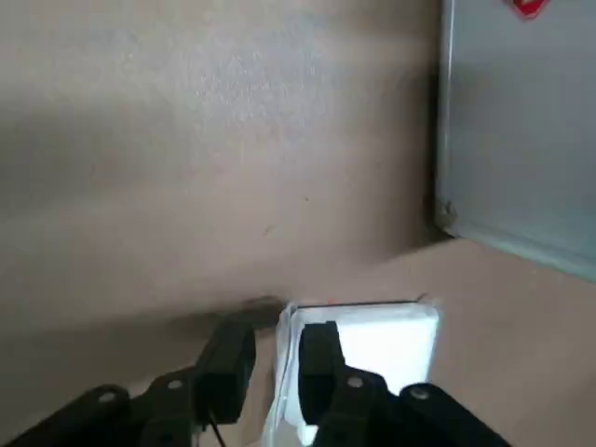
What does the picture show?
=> A black two-fingered gripper is over a white, boxy object on a tan surface, with a grey tray-like object nearby.
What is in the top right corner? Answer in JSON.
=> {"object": "grey tray-like object with a small red mark"}
Compared with the spot at pixel <192, 51>, is the point located at <391, 340> farther from the camera?
=> yes
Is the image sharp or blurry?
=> Somewhat blurry
What's the z-distance of the spot at pixel <575, 351> from the camera? Roughly is fine.
=> About 359 millimetres.
